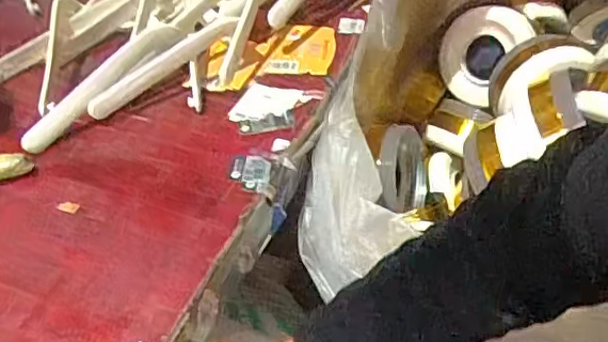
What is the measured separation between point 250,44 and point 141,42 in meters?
0.139

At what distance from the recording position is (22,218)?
0.481 metres

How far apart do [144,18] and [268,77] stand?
0.168 metres

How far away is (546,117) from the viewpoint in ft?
2.139

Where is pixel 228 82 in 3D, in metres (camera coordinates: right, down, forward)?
(-0.074, -0.087, 0.597)

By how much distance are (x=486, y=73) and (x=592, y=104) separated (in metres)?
0.213

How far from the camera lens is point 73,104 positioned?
0.538 m

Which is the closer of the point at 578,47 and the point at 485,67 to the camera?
the point at 578,47

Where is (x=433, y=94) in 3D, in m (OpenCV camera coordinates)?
(0.193, -0.114, 0.898)

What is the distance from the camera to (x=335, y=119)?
581mm

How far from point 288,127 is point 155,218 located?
0.503 ft

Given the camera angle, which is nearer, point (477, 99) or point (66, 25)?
point (66, 25)

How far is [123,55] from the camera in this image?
0.548 meters

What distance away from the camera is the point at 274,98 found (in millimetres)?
588

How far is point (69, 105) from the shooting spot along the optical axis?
1.762 ft

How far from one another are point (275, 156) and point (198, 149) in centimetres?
7.0

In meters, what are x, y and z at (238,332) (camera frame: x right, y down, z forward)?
(-0.063, 0.155, 0.578)

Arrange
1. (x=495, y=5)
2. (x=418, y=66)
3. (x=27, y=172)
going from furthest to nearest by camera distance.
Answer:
(x=418, y=66) → (x=495, y=5) → (x=27, y=172)

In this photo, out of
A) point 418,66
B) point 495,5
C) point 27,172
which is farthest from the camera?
point 418,66

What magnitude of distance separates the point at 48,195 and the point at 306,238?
0.736 ft

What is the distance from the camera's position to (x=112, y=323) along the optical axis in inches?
16.03

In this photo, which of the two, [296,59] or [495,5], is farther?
[495,5]

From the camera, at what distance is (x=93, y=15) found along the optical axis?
0.650m
